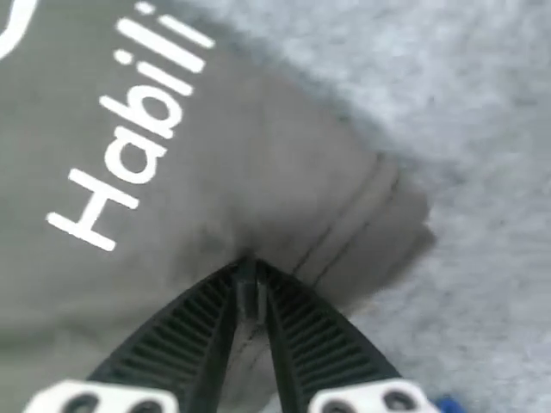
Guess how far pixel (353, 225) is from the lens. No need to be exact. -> 11 cm.
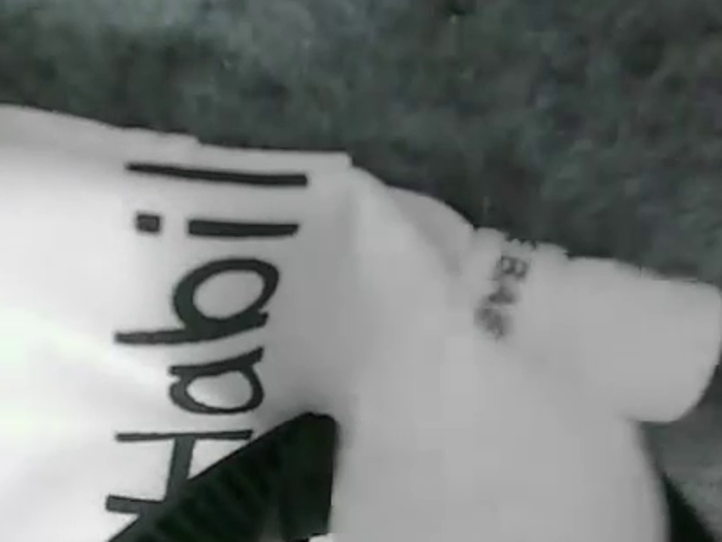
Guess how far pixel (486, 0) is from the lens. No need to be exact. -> 7 cm.
